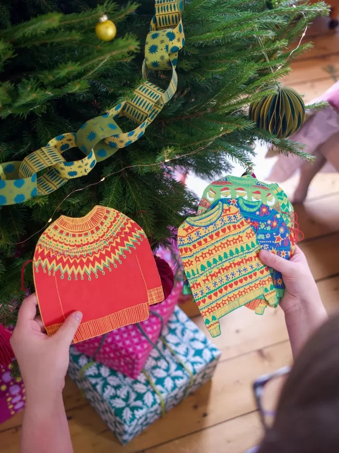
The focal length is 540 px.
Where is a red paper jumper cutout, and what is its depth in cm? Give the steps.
Location: (95, 273)
Opposite edges: (34, 273), (158, 273)
Size in the image = 158 - 34 = 124 px
Real size ~ 16.1 cm
Distance from the camera = focal length * real size / size in the image = 540 * 16.1 / 124 = 70.1 cm
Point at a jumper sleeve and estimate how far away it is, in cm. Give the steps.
Location: (149, 271)
Opposite edges: (140, 228), (157, 302)
Size in the image = sqrt((157 - 140)**2 + (302 - 228)**2) = 76 px
Real size ~ 10.0 cm
Distance from the camera = focal length * real size / size in the image = 540 * 10.0 / 76 = 71.1 cm
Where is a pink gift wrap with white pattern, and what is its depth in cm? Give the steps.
Location: (132, 340)
Opposite edges: (100, 362), (182, 291)
Size in the image = sqrt((182 - 100)**2 + (362 - 291)**2) = 108 px
Real size ~ 19.2 cm
Distance from the camera = focal length * real size / size in the image = 540 * 19.2 / 108 = 96.0 cm
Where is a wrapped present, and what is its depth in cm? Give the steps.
Location: (153, 381)
Opposite edges: (94, 406), (213, 345)
Size in the image = sqrt((213 - 94)**2 + (406 - 345)**2) = 134 px
Real size ~ 24.4 cm
Distance from the camera = focal length * real size / size in the image = 540 * 24.4 / 134 = 98.3 cm
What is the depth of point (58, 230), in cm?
68.2
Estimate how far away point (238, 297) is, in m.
0.743
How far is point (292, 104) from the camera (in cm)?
80.9
